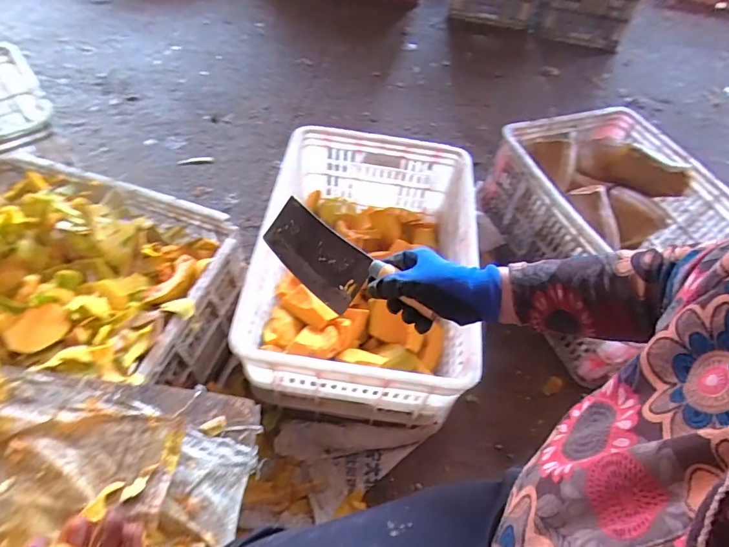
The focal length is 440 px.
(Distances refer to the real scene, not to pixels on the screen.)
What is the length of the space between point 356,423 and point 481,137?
3.161 ft

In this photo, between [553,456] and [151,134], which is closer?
[553,456]

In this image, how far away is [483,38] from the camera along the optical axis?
1.61 meters

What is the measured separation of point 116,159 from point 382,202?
30.27 inches

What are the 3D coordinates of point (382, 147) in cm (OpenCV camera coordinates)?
(3.8, -26.1, 90.9)

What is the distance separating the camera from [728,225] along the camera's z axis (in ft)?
2.88

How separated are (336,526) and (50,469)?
0.33 metres

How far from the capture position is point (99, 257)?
2.228 ft

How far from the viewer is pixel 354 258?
1.841ft

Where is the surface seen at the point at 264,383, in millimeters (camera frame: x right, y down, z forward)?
(-158, 173, 687)

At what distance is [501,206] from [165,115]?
1042mm

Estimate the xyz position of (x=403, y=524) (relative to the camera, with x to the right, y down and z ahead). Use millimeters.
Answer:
(34, 218, 379)

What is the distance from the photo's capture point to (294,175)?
0.98 metres

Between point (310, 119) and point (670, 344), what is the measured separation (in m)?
1.33

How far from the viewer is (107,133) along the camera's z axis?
4.207ft

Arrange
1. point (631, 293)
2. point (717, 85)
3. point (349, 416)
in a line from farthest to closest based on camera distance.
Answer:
point (717, 85) → point (349, 416) → point (631, 293)

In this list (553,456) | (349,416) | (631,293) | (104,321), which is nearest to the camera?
(553,456)

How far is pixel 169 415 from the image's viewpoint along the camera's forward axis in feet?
1.73

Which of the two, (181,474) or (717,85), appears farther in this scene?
(717,85)

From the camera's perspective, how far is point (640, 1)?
160.1 centimetres

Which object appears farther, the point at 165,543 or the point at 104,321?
the point at 104,321

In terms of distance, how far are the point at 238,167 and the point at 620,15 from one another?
1475 millimetres

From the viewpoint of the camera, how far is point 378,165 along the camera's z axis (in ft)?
3.11
